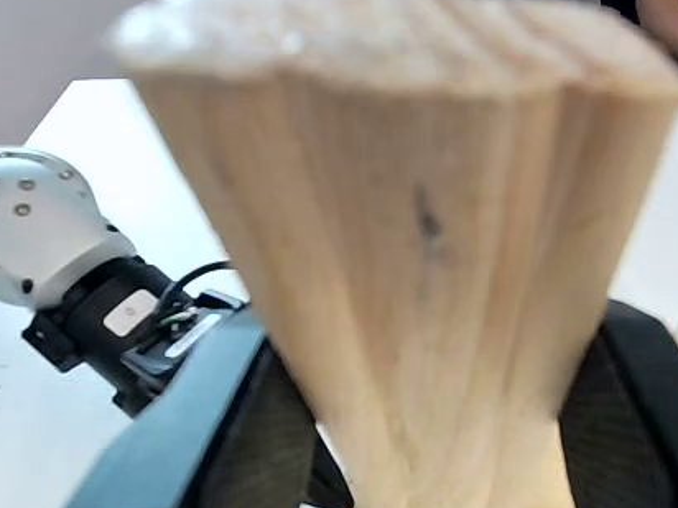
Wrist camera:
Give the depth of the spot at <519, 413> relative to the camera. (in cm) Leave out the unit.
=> 7.5
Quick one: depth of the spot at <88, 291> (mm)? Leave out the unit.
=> 244
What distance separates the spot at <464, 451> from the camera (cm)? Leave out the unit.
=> 8.4
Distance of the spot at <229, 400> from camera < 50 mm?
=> no
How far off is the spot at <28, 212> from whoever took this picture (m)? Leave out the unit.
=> 0.242
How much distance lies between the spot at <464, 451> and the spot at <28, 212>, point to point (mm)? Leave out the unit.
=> 227
